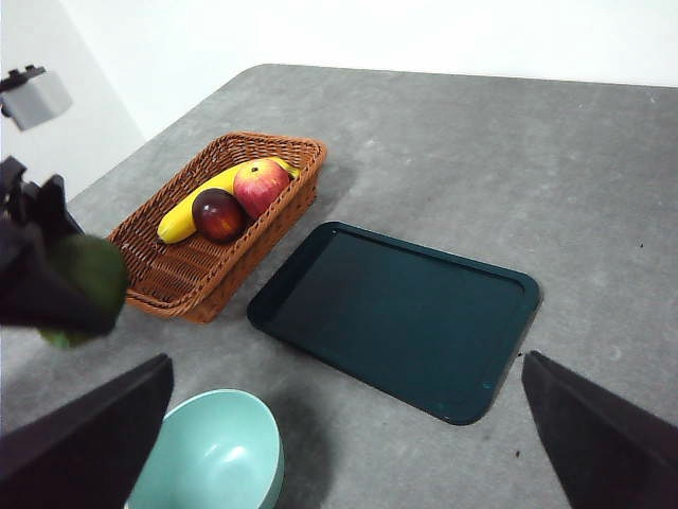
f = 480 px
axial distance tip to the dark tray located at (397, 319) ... 30.6cm.
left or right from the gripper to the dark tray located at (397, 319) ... Right.
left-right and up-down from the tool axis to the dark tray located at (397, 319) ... Right 4.9cm; down 15.7cm.
